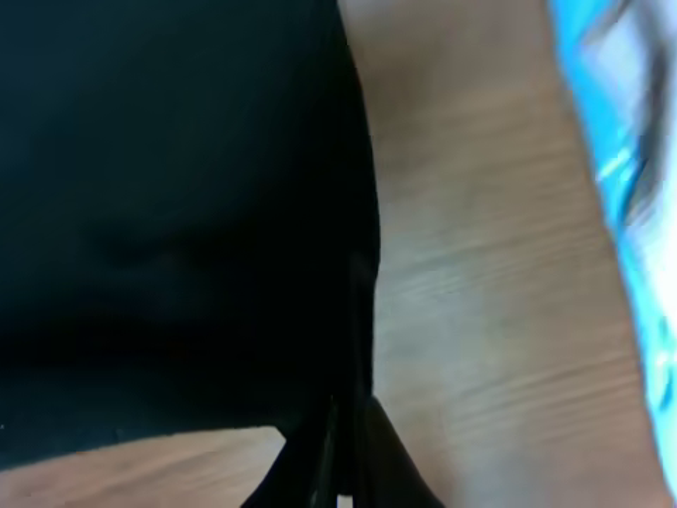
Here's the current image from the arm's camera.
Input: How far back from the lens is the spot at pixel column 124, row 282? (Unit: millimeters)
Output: approximately 230 millimeters
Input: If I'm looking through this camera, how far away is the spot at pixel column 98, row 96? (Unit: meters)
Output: approximately 0.193 meters
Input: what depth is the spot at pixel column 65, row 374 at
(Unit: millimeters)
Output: approximately 246 millimeters
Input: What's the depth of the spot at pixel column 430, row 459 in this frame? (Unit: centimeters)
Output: approximately 30.2 centimeters
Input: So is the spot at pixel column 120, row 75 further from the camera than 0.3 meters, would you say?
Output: no
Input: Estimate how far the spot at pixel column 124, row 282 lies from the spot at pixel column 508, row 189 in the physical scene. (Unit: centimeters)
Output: approximately 19.2 centimeters
